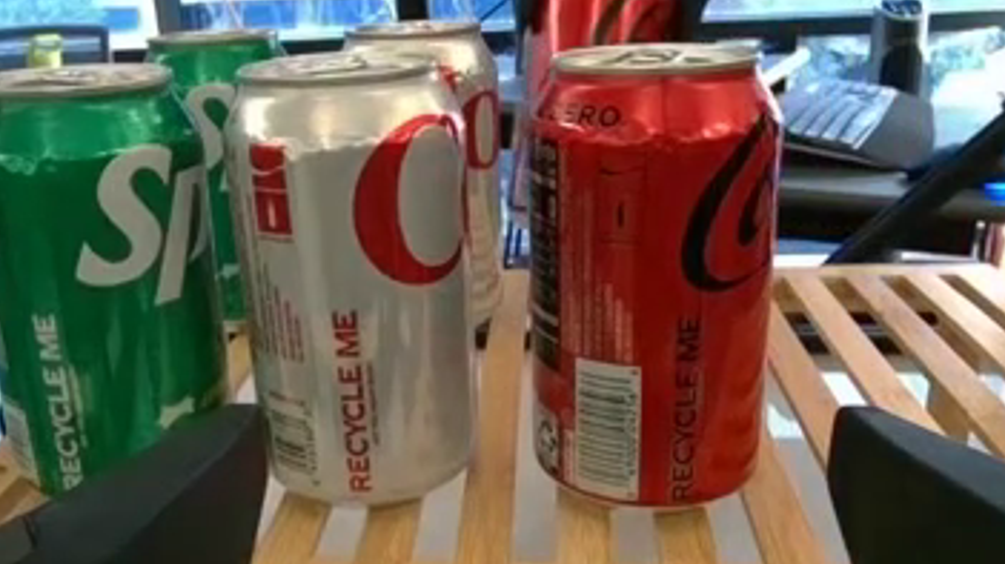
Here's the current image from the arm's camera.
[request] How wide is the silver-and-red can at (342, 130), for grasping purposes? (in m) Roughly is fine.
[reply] 0.06
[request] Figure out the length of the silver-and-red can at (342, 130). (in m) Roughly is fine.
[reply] 0.12
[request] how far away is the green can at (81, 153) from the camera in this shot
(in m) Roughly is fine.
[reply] 0.23
